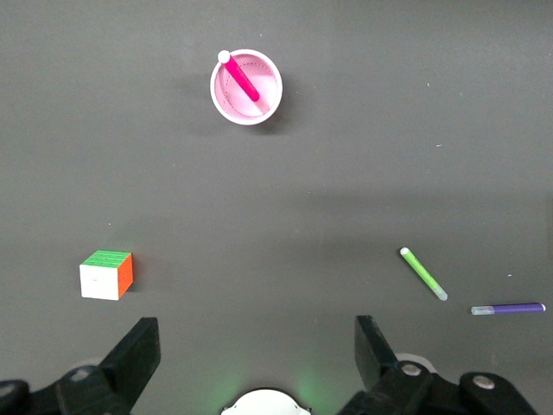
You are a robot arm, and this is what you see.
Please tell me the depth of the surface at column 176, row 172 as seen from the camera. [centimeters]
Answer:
Approximately 54.8 centimeters.
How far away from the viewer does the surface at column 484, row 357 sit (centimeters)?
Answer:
I'd estimate 65.9 centimeters.
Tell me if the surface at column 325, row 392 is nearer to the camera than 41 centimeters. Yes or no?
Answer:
No
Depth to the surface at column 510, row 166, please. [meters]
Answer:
0.544 meters or so.
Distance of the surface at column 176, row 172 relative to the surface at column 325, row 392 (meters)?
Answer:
Somewhere around 0.529 meters.
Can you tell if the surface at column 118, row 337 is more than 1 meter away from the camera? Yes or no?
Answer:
No
